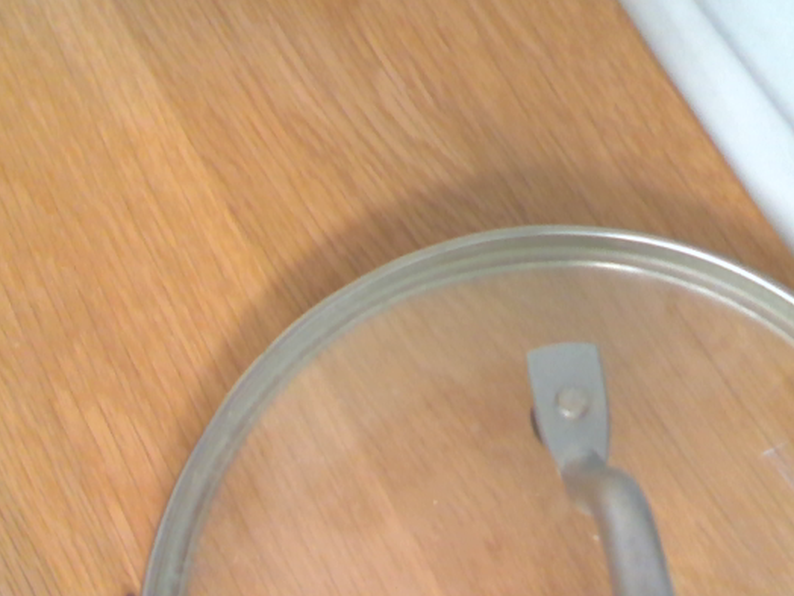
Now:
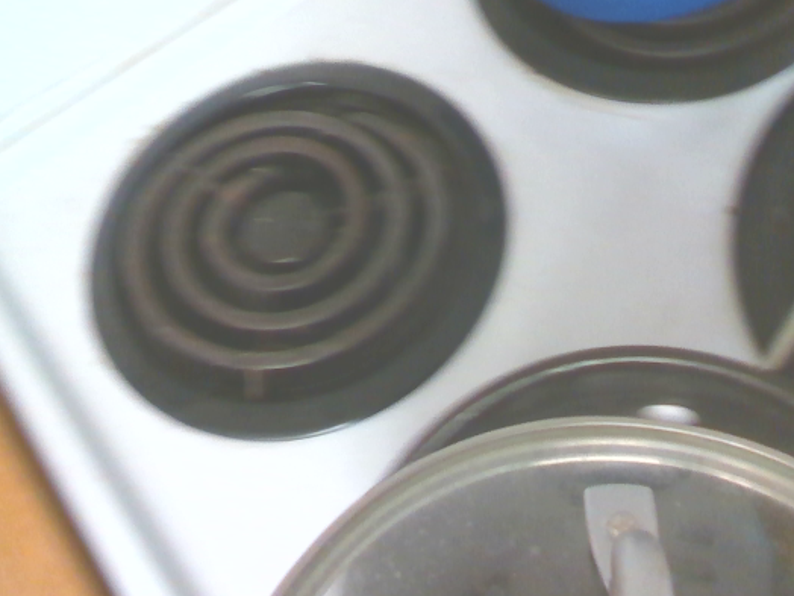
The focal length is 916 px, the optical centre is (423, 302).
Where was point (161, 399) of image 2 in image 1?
out of view
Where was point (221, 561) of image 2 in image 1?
out of view
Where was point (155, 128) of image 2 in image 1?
out of view
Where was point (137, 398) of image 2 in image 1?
out of view
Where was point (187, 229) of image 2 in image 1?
out of view
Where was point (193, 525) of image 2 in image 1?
out of view
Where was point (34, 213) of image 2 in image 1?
out of view
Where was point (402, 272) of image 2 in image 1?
out of view
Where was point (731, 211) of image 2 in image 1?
out of view
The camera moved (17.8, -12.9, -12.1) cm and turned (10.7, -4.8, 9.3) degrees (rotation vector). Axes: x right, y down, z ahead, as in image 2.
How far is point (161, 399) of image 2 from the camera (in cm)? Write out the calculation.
Same point in image 1: out of view, so can't triangulate
Depth by eye ~ 36.4 cm
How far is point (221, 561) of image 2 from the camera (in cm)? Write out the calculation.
Same point in image 1: out of view, so can't triangulate
Depth by eye ~ 34.0 cm
